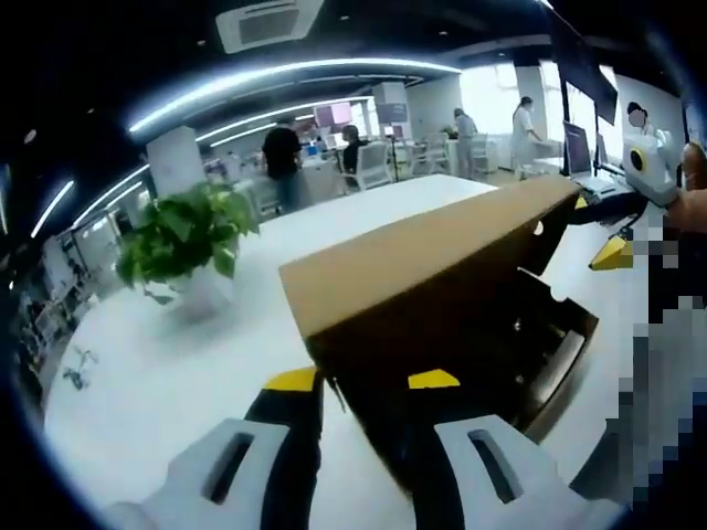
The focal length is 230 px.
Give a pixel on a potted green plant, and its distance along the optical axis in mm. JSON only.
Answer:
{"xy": [183, 237], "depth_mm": 302}

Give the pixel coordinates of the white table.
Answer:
(166, 375)

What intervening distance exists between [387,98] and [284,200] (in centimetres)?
463.7

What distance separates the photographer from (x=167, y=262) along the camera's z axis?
32.3 cm

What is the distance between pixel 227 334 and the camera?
40.5cm

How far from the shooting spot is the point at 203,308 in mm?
456

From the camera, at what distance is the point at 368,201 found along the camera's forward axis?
96.2 cm

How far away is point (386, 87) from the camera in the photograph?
4.951 metres

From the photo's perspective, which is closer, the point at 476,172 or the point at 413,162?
the point at 413,162

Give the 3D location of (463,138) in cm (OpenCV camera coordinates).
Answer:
(187.9, -231.5, 360.5)

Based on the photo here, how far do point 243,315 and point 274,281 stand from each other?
12.6 centimetres

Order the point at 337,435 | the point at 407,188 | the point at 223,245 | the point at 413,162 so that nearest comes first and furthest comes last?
the point at 337,435, the point at 223,245, the point at 407,188, the point at 413,162

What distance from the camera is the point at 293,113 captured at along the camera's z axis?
500.6 cm

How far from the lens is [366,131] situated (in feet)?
18.035

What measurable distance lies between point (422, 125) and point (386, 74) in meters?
1.835

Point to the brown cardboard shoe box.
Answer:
[465,331]

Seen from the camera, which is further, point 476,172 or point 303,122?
point 303,122

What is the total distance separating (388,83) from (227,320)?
6760mm

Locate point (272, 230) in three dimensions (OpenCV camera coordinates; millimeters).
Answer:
(-356, -131, 872)

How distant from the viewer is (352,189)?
2.762 m
